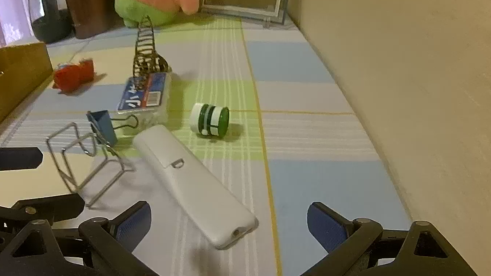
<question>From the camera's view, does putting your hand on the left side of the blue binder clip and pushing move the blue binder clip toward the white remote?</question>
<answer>yes</answer>
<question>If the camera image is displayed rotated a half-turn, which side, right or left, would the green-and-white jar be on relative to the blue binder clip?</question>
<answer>left</answer>
